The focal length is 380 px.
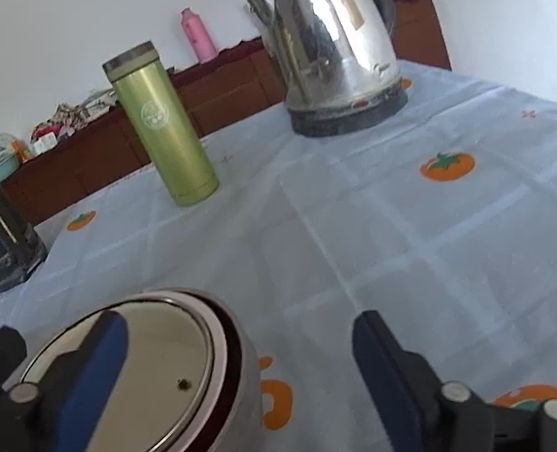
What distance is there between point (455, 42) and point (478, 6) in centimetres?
38.4

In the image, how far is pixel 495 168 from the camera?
269mm

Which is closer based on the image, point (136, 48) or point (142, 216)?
point (136, 48)

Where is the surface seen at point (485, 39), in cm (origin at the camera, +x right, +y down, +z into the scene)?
(115.0, -98.4, 165.3)

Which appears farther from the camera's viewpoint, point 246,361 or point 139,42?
point 139,42

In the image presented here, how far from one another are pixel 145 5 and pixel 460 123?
90.07 inches

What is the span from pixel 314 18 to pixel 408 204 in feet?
0.80

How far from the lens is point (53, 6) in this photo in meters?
1.82

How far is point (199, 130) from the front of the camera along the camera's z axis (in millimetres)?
2076

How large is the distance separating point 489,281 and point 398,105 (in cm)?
28.8

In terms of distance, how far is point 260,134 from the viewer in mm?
523

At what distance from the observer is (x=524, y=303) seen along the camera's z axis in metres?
0.17

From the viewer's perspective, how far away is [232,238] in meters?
0.33

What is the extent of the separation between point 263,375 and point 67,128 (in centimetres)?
239.7

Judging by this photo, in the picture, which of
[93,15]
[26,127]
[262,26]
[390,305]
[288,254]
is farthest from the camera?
[26,127]

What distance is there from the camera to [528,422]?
0.227 ft

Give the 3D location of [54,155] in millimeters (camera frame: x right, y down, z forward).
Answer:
(-1321, -421, 1948)

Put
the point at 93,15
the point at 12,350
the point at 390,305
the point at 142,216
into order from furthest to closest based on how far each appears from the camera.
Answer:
the point at 93,15 → the point at 142,216 → the point at 390,305 → the point at 12,350

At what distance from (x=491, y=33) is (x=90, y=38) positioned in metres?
2.37

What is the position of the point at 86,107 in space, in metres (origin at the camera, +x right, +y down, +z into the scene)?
(-1.155, -0.726, 2.024)

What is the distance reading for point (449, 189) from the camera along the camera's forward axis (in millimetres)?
272

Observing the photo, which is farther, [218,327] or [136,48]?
[136,48]

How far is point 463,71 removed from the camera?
6.602ft
